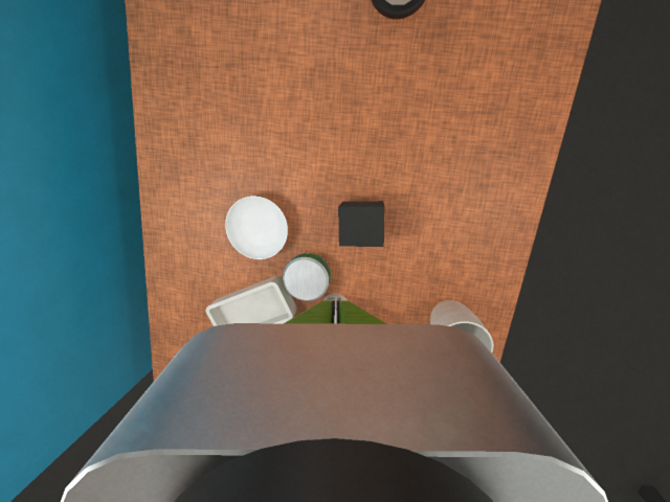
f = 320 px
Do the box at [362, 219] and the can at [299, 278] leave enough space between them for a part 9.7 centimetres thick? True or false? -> false
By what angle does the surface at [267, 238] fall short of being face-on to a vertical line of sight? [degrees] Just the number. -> 1
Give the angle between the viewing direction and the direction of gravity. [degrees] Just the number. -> 17
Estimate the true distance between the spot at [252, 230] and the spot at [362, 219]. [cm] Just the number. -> 21.7
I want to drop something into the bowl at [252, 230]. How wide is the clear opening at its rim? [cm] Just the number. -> 11.1
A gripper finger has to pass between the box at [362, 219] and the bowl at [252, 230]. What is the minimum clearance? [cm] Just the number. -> 9.5
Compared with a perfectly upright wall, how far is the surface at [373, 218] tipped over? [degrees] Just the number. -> 90
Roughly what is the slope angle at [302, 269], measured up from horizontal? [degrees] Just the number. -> 0
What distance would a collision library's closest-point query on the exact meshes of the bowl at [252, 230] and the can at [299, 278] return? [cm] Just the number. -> 2.7
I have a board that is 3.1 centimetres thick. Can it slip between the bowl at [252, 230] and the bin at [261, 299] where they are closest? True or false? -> true
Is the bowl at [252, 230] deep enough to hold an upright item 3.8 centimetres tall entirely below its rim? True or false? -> false
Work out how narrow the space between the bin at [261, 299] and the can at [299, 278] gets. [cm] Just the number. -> 1.0
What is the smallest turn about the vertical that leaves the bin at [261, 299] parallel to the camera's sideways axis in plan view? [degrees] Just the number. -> 24
